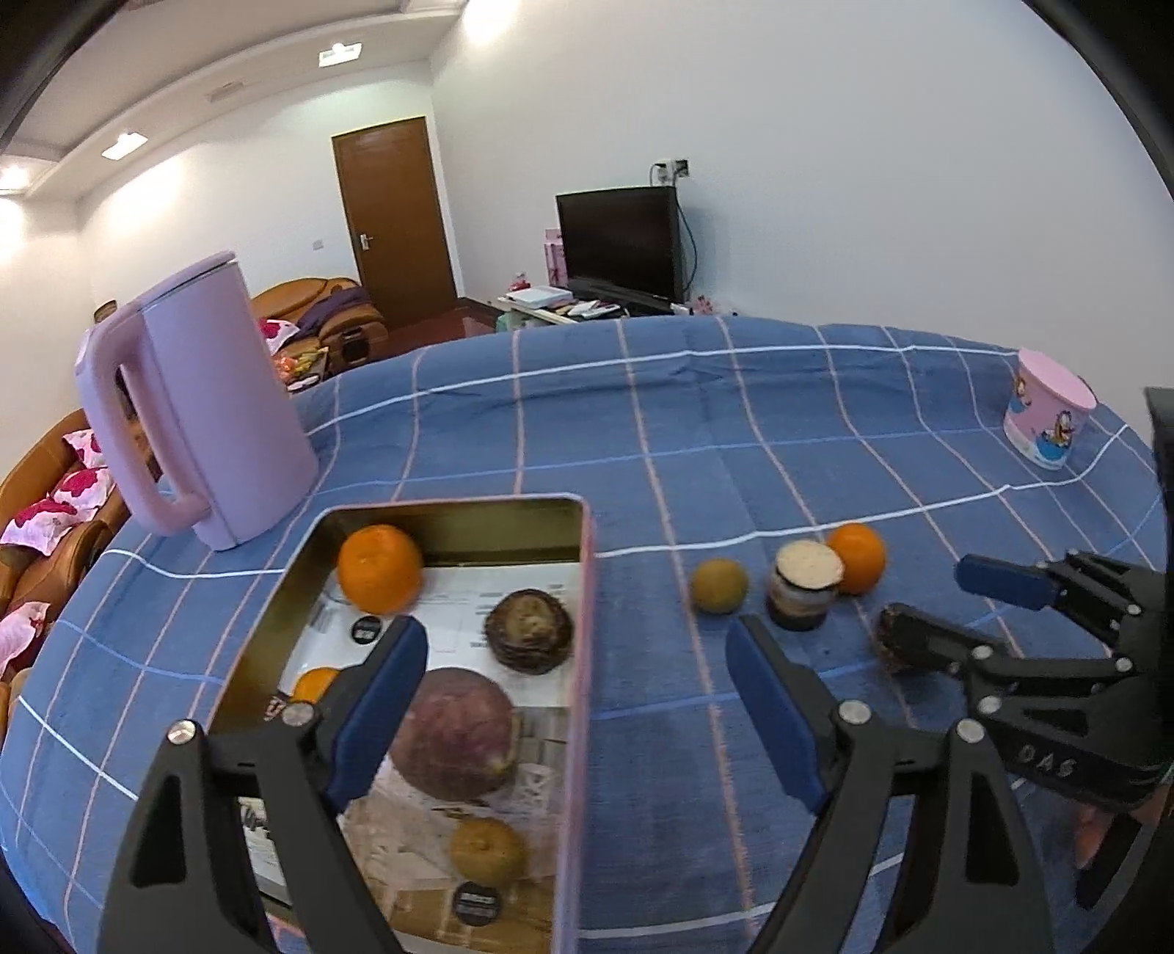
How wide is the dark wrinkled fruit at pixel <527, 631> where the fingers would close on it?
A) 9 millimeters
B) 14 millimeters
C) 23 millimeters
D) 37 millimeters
D
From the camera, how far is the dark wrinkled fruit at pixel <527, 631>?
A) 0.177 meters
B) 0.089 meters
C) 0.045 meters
A
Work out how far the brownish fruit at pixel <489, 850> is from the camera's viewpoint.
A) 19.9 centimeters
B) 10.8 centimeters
B
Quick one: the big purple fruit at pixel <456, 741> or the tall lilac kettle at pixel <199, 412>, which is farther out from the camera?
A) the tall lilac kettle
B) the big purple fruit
A
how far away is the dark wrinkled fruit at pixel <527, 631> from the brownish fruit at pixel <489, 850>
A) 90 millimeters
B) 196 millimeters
A
